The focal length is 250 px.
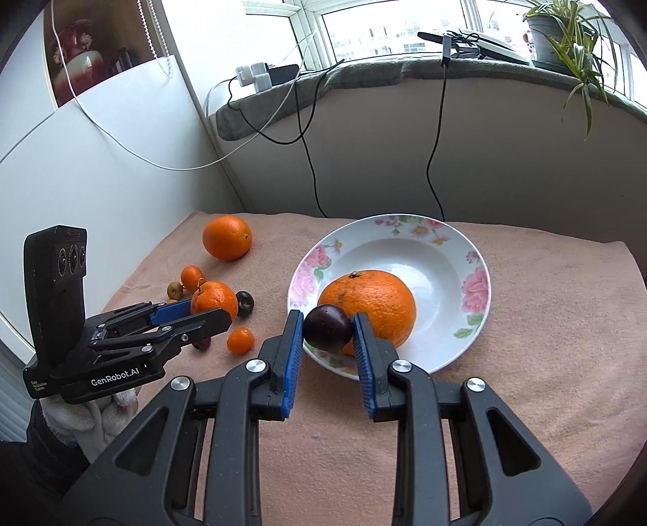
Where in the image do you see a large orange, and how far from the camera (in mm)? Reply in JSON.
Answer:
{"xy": [372, 301], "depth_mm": 152}

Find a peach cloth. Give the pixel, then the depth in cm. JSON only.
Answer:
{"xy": [525, 364], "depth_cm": 13.6}

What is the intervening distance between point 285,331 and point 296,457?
0.403 ft

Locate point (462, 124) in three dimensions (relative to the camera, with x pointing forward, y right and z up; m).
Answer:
(0.297, 0.208, 0.199)

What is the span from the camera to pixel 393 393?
0.229 ft

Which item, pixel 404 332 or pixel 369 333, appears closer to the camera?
pixel 369 333

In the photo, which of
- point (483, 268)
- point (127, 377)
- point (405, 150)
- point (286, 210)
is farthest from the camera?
point (286, 210)

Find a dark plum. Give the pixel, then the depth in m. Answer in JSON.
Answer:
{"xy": [327, 327], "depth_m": 0.113}

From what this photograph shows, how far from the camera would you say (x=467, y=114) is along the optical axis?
0.283m

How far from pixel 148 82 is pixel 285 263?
50.1 cm

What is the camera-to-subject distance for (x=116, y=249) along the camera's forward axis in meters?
0.358

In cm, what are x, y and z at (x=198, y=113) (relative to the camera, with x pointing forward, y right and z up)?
(47.4, -30.7, 34.6)

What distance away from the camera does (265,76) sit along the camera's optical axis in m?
0.398

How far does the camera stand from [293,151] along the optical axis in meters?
0.459

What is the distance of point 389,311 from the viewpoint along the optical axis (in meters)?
0.150

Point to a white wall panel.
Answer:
(101,182)

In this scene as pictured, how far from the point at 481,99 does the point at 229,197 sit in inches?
23.83

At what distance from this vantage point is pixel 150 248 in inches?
16.96

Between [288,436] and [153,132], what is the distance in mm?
569

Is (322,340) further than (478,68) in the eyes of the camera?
No

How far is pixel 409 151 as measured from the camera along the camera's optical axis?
36.7 cm
